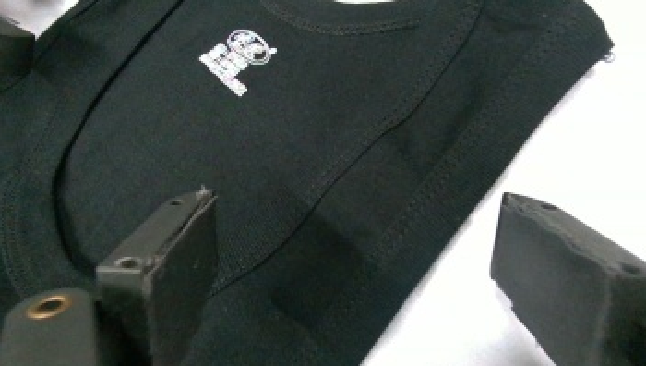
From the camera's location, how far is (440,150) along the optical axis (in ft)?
0.391

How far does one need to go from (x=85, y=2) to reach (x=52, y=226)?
11.1 centimetres

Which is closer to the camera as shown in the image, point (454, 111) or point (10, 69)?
point (454, 111)

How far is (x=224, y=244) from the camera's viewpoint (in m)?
0.126

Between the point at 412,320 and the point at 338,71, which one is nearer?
the point at 412,320

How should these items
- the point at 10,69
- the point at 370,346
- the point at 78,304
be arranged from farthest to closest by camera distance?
the point at 10,69 > the point at 370,346 > the point at 78,304

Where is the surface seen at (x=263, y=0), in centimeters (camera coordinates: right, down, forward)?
(-2.4, -7.2, 15.9)

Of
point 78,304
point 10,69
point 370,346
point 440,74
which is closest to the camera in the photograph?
point 78,304

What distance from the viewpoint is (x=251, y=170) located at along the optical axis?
0.437 feet

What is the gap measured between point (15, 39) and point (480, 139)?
0.172m

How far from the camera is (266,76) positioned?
5.75 inches

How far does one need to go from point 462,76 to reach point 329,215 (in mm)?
60

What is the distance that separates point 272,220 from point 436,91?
6.5 cm

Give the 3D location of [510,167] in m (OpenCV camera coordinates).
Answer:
(0.054, -0.005, 0.117)

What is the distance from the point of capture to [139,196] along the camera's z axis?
0.463ft

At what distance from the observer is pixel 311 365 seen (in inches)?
4.22

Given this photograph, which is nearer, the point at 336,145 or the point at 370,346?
the point at 370,346

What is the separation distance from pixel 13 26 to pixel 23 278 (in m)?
0.095

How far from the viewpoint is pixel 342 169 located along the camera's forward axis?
0.409ft

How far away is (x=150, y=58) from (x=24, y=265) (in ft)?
0.301

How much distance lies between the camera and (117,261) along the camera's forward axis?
0.064m

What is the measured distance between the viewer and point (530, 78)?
0.117m

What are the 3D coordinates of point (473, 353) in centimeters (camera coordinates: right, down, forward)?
(3.8, 4.4, 10.3)
